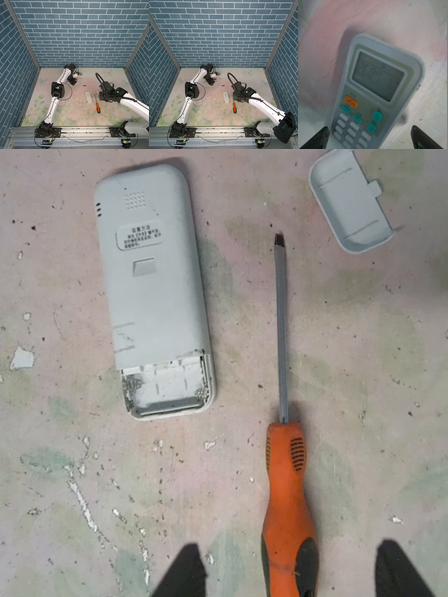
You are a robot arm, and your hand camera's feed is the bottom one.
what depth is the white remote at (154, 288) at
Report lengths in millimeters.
239
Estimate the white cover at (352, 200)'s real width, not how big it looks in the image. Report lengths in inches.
1.3
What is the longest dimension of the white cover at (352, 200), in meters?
0.058
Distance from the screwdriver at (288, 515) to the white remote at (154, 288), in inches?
5.4
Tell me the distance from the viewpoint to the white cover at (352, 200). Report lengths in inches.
9.5
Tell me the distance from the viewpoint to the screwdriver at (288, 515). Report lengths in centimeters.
23.0
